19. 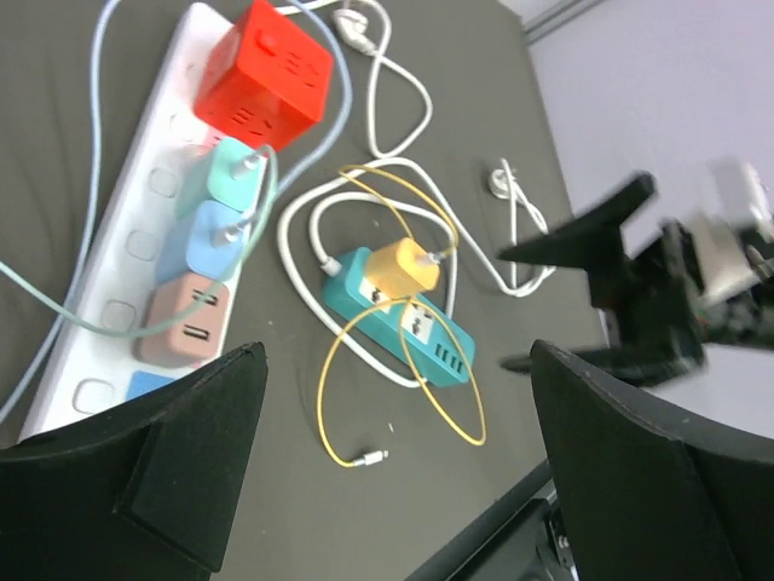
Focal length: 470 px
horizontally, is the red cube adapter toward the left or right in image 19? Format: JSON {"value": "left"}
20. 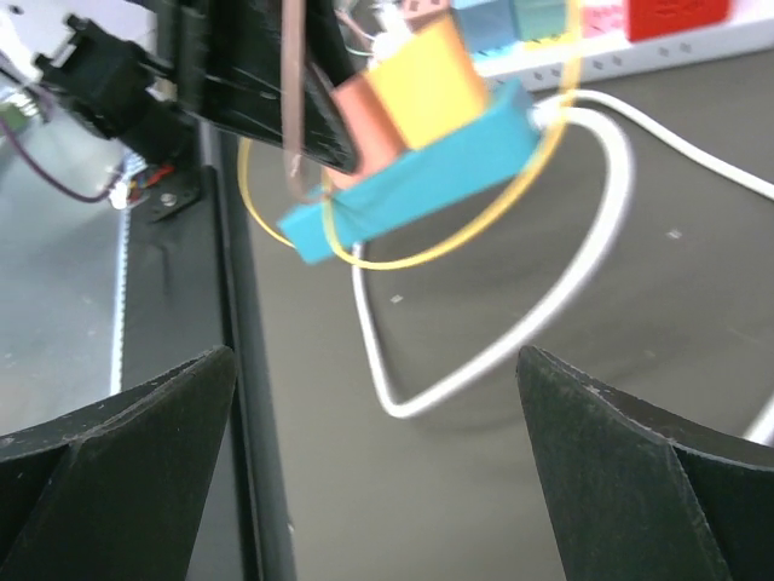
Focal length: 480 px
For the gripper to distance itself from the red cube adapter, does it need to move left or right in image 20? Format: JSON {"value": "left"}
